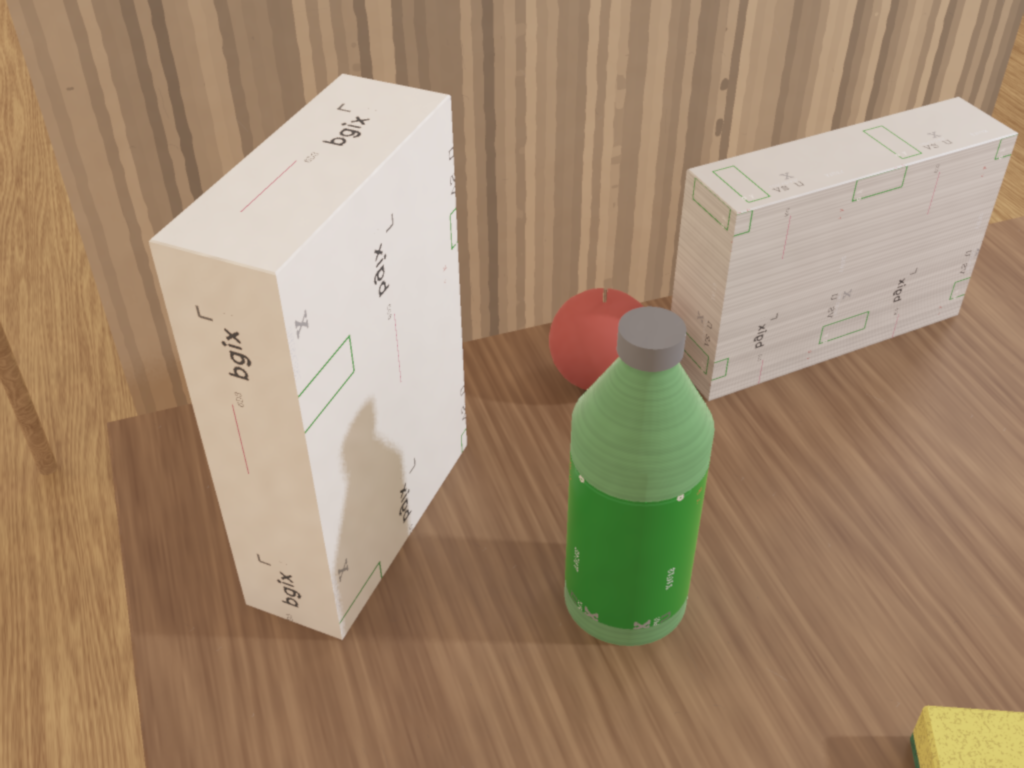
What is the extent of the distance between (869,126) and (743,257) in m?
0.14

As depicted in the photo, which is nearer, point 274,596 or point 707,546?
point 274,596

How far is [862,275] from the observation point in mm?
726

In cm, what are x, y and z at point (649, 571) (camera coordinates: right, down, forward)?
(6.8, 9.3, 55.4)

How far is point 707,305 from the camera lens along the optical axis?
2.301 feet

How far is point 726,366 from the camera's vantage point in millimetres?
723

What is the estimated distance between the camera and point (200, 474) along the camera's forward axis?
0.69 meters

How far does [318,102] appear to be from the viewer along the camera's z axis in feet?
1.77

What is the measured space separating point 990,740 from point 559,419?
31.6 centimetres

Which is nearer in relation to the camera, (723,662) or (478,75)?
(723,662)

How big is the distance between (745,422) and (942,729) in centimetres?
24.7

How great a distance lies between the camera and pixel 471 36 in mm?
958

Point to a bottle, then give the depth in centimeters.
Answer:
[636, 486], 51.3 centimeters

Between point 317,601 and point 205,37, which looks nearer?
point 317,601

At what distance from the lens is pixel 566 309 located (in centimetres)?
72.0

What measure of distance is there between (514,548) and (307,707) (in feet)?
0.49

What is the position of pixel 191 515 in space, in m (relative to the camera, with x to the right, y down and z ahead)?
(-0.191, 0.079, 0.666)

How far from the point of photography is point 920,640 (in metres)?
0.60
